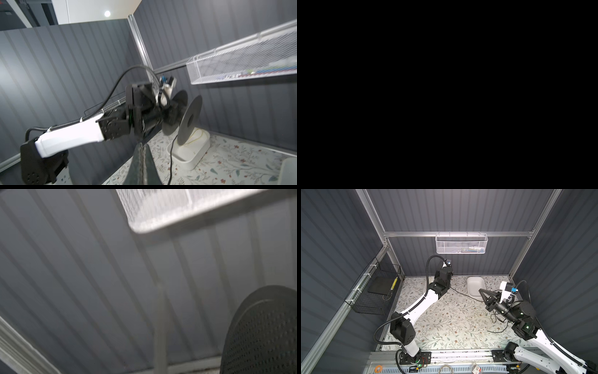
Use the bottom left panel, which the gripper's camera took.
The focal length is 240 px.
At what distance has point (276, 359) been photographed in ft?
0.390

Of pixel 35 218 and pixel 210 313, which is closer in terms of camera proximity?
pixel 35 218

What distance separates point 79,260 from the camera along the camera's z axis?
43.4 cm

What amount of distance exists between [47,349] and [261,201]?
21.26 inches

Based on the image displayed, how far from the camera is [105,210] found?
0.377 meters

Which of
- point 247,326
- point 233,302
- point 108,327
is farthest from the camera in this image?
point 108,327

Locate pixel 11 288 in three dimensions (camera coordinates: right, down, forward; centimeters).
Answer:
(-26.8, 1.4, 49.1)

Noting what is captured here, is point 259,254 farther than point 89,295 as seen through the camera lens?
No

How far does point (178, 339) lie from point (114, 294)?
0.552 ft

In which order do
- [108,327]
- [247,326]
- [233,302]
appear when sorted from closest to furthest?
1. [247,326]
2. [233,302]
3. [108,327]

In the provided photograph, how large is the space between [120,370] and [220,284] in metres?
0.338

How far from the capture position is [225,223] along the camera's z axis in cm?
36.6

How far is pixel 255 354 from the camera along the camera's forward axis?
141mm

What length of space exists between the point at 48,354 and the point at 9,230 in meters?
0.310

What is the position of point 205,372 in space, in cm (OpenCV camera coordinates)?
(12.2, 18.3, 50.4)

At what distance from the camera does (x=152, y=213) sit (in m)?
0.234

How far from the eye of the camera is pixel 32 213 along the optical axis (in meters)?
0.395

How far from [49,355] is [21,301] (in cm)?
16.6

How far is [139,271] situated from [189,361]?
0.255 m

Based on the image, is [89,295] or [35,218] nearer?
[35,218]

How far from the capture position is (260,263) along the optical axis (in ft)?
1.296

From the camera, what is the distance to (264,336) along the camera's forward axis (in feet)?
0.438

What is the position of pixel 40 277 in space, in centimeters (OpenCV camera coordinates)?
(-20.0, -0.6, 46.6)
